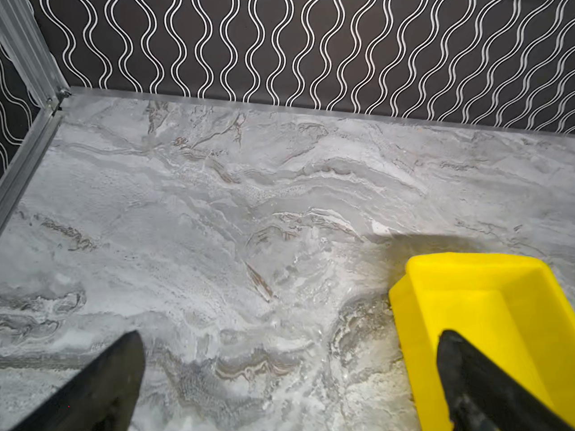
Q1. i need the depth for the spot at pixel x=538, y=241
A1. about 46.5 centimetres

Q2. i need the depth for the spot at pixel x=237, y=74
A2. about 50.8 centimetres

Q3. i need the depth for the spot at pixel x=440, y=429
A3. about 28.2 centimetres

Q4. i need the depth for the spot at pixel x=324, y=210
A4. about 43.2 centimetres

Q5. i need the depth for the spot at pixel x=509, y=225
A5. about 47.4 centimetres

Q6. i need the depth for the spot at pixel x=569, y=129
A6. about 66.5 centimetres

